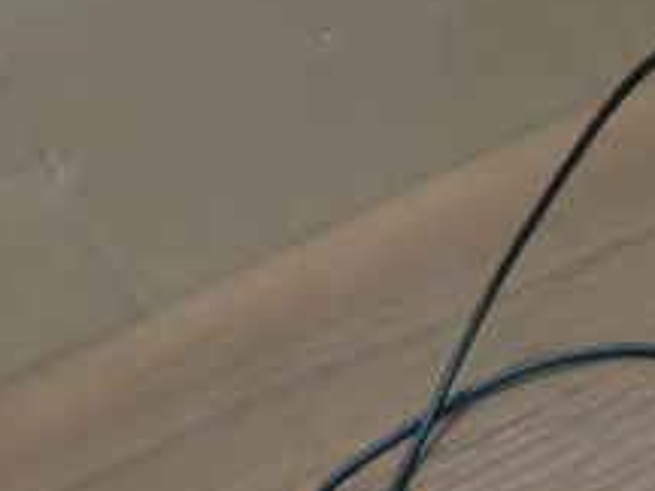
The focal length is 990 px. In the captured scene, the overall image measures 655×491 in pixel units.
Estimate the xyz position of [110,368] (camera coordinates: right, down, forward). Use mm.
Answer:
(-137, 77, 626)

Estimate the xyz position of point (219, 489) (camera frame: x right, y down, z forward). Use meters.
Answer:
(-0.050, 0.114, 0.464)

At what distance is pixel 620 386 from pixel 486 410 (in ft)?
0.19

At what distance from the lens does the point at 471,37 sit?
2.002 ft

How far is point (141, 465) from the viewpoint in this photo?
51.3 centimetres

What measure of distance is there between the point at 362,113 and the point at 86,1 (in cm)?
18.4

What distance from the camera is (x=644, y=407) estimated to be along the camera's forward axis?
0.38 m

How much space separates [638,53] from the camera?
2.032 feet

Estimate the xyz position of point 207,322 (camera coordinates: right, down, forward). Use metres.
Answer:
(-0.075, 0.048, 0.618)

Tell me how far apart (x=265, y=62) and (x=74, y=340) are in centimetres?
23.5

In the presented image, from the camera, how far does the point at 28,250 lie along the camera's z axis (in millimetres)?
650

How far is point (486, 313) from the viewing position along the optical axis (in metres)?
0.47

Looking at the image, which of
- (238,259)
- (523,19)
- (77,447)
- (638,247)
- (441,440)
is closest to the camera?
(441,440)

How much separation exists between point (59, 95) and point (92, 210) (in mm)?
79

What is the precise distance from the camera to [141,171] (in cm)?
63.3

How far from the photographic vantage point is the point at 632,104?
1.961 ft

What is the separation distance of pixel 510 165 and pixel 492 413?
22.9 centimetres

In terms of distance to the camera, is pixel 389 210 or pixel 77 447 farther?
pixel 389 210

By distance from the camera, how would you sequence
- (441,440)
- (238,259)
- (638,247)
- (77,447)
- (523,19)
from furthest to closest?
(238,259), (523,19), (77,447), (638,247), (441,440)

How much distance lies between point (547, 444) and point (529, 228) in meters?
0.16

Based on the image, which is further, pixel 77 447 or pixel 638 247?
pixel 77 447

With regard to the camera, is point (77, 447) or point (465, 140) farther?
point (465, 140)

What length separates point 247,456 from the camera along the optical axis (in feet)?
1.56
